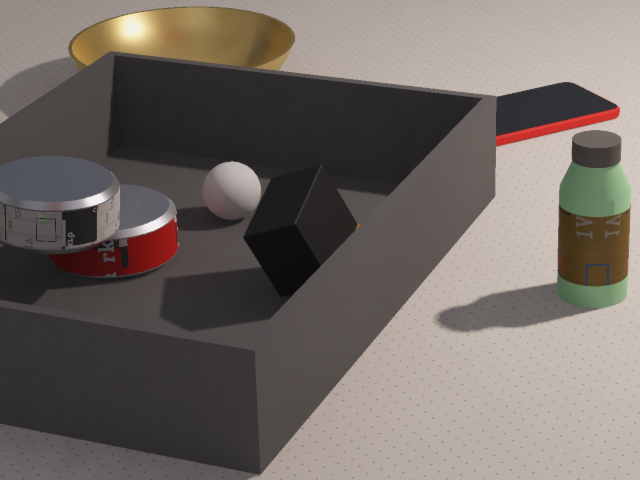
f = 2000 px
<question>distance from camera to the ball located at (231, 190)?
A) 4 feet
B) 3 feet</question>
<answer>A</answer>
<question>What's the range from the camera to the point at (154, 397)?
A) 1 foot
B) 2 feet
C) 4 feet</question>
<answer>C</answer>
<question>how far away is the point at (131, 311) from the camera in this shot
A) 4 feet
B) 2 feet</question>
<answer>A</answer>
<question>Who is nearer to the camera, the box located at (298, 227) or the point at (184, 42)?
A) the point at (184, 42)
B) the box located at (298, 227)</question>
<answer>B</answer>
<question>From the camera's point of view, is the point at (634, 57) or the can located at (57, 204) farther away?
A) the can located at (57, 204)
B) the point at (634, 57)</question>
<answer>B</answer>
<question>In this image, which is closer: the point at (442, 43) or the bottle located at (594, 223)?
A) the bottle located at (594, 223)
B) the point at (442, 43)</question>
<answer>A</answer>
<question>Is the point at (69, 304) out past 9 feet from the camera?
A) Yes
B) No</question>
<answer>B</answer>
<question>What's the spatial distance between the bottle located at (594, 223) and the can located at (57, 204)? No need to be exact.</question>
<answer>1 foot</answer>
